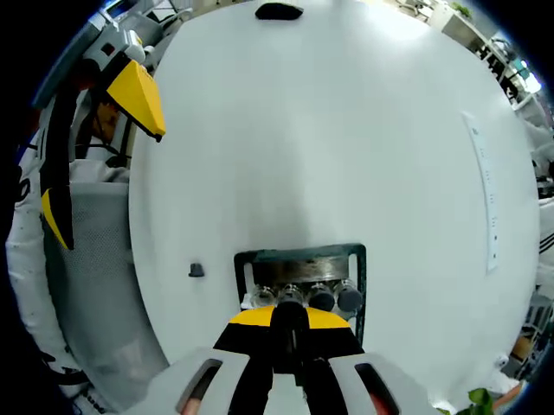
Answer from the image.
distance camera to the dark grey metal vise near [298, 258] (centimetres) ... 14.2
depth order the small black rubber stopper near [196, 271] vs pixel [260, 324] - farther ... small black rubber stopper near [196, 271]
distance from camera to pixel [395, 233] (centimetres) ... 18.0
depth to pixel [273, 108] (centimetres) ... 18.9
